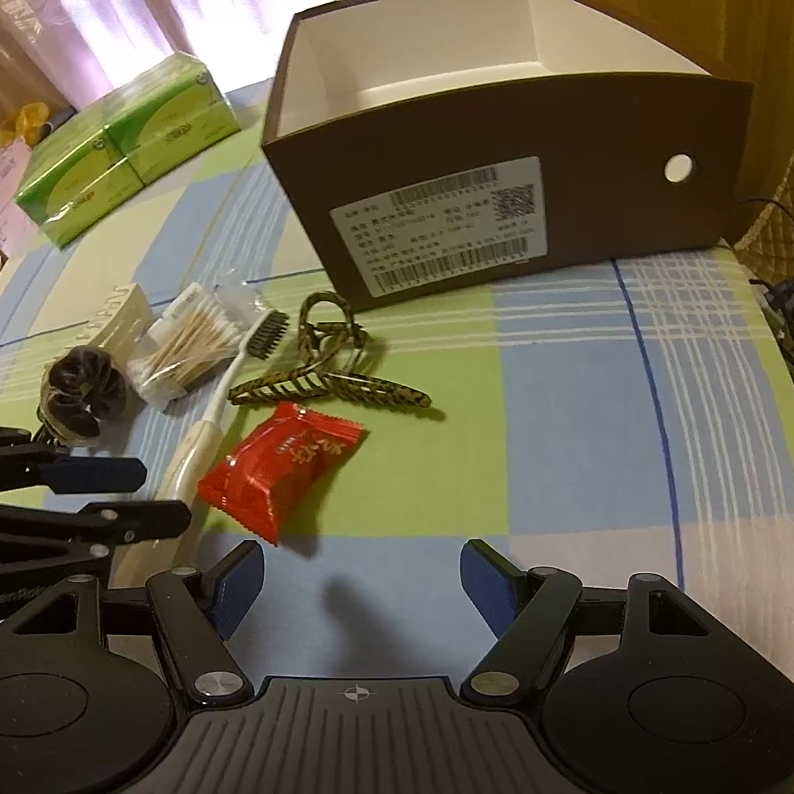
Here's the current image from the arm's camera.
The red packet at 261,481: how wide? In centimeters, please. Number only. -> 3.5
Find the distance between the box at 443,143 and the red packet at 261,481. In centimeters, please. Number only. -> 16.0
